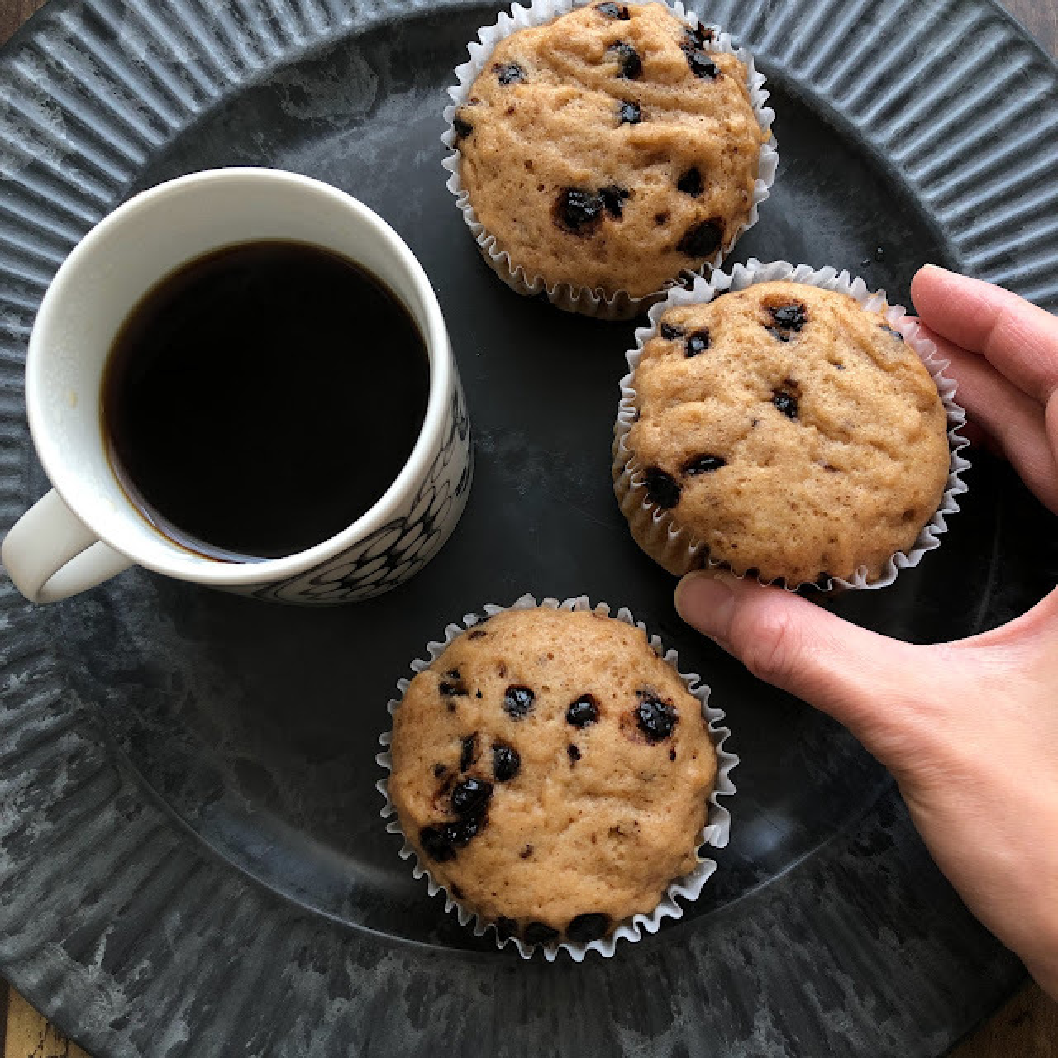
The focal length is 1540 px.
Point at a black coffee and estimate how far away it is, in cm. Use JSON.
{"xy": [262, 400], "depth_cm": 31.1}
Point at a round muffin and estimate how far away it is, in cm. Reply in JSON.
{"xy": [782, 438], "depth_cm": 31.0}
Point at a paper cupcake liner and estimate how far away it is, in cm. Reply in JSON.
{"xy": [706, 837], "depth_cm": 32.1}
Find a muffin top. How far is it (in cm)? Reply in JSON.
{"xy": [551, 774], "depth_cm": 30.8}
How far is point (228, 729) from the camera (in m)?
0.34
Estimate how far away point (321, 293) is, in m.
0.30
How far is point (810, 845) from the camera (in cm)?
33.8
